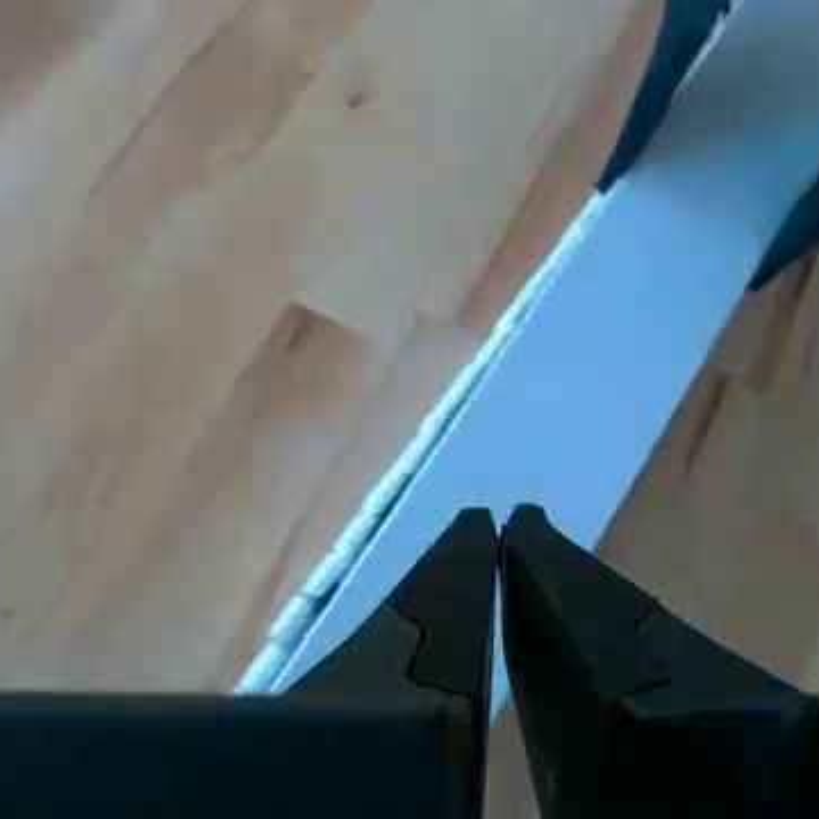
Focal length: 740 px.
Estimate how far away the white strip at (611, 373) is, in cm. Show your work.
True size ≈ 4.8 cm
Opposite edges: (529, 317), (670, 413)
Apparent size = √((670 − 529)² + (413 − 317)²) = 171 px
Depth = focal length × true size ÷ apparent size = 740 × 4.8 ÷ 171 = 20.8 cm
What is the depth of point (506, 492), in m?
0.192
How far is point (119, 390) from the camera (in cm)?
26.0
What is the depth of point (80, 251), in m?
0.276
